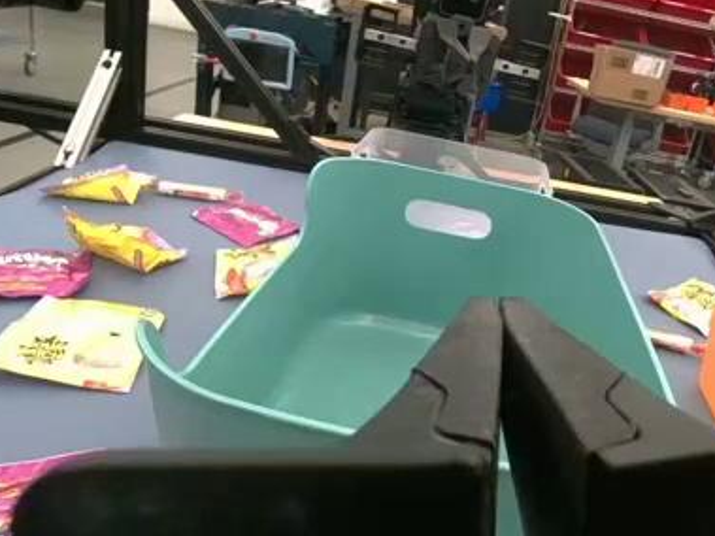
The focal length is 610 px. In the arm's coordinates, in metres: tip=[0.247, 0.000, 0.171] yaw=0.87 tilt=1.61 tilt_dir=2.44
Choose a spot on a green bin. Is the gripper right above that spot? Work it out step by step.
Green bin: at (425, 238)
Going straight down, the gripper lands: below the image
Error right in the image ≈ -0.006 m
Error up in the image ≈ 0.302 m
Image right, in the arm's axes = (cos(yaw), sin(yaw)) = (cos(0.87), sin(0.87)) = (0.645, 0.764)
Image up, in the arm's axes = (-sin(yaw), cos(yaw)) = (-0.764, 0.645)
Move = error right · image right + error up · image up = -0.006 · (0.645, 0.764) + 0.302 · (-0.764, 0.645) = (-0.235, 0.190) m
Goal = tip + move = (0.247, 0.000) + (-0.235, 0.190) = (0.012, 0.190) m
Length of the move = √((-0.235)² + 0.190²) = 0.302 m
Lined up (within 0.02 m)? 0.302 ≥ 0.02, so no
